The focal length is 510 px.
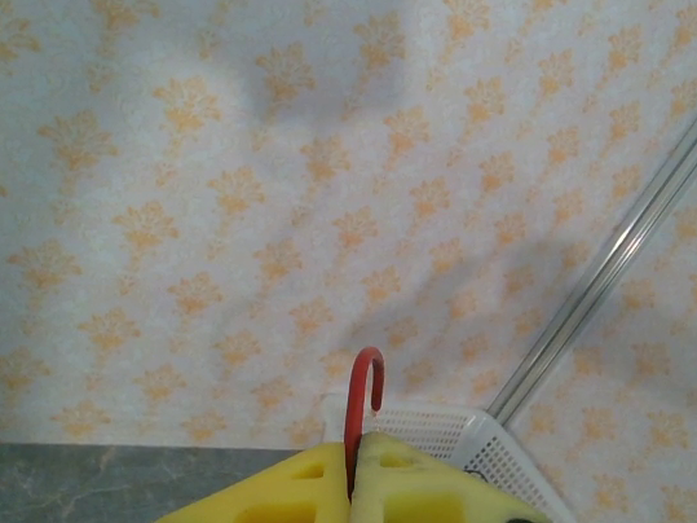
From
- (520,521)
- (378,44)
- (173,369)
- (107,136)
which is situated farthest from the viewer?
(173,369)

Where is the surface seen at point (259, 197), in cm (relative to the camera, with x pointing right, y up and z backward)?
(-8.9, 6.4, -51.5)

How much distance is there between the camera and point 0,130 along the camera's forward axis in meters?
0.40

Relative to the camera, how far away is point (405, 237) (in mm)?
612

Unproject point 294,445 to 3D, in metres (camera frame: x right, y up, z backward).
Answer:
(-0.076, -0.260, -0.709)

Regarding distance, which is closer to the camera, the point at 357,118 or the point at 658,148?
the point at 357,118

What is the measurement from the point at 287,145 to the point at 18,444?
432mm

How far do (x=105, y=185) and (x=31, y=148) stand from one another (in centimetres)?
6.2

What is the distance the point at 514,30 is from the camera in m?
0.52

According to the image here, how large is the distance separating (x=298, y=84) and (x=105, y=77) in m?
0.16

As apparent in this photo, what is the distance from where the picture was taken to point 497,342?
0.79m

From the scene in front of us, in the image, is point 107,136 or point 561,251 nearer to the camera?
point 107,136

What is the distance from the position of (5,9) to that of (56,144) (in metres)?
0.10

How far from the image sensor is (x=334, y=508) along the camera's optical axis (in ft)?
0.22

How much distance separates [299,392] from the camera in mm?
678

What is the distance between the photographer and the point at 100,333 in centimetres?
52.2

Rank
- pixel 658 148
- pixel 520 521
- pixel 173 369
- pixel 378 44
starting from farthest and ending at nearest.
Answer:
pixel 658 148
pixel 173 369
pixel 378 44
pixel 520 521

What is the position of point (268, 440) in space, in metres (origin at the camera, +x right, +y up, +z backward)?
(-0.111, -0.249, -0.700)

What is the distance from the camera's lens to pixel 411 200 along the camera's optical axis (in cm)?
58.7

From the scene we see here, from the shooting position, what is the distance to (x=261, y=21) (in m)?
0.43

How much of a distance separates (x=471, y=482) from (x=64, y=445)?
62.3 centimetres

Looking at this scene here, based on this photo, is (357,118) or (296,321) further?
(296,321)

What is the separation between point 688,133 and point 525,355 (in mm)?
398
